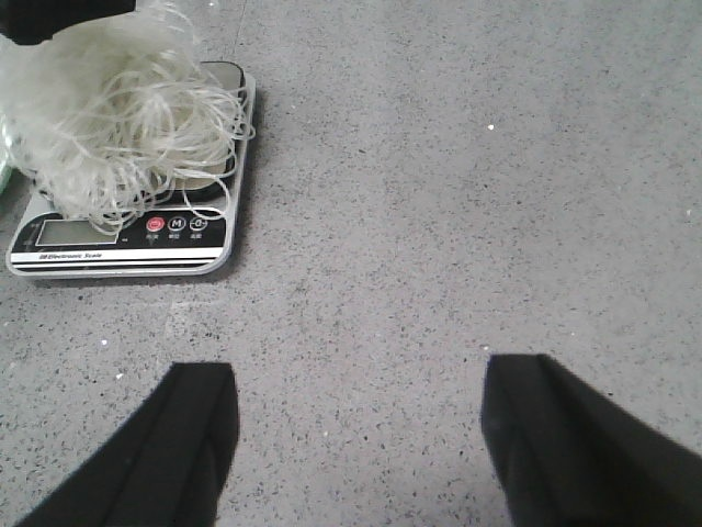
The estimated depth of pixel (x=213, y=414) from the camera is 92 millimeters.
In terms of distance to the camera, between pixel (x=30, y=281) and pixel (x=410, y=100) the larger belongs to pixel (x=410, y=100).
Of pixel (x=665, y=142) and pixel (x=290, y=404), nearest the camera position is pixel (x=290, y=404).
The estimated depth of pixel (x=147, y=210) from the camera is 372 millimeters.
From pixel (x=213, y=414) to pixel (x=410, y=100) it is 412 millimeters.
